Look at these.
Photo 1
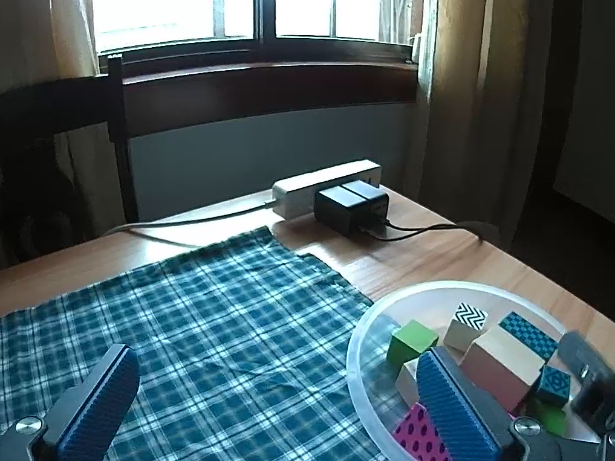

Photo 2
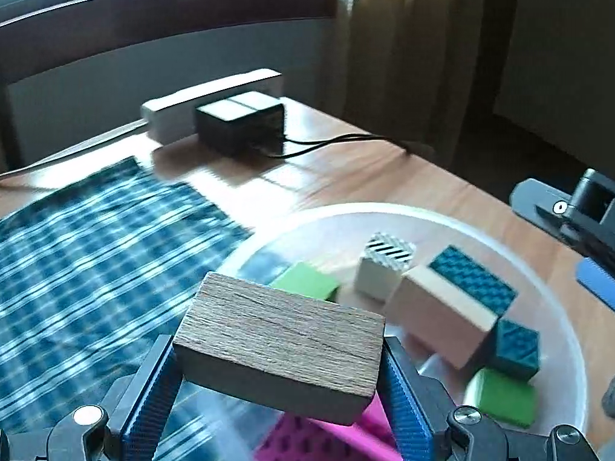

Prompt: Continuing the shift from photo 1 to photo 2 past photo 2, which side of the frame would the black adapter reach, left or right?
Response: Left

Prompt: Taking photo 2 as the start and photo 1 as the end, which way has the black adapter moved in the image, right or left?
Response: Right

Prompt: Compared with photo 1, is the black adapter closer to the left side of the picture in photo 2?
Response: Yes

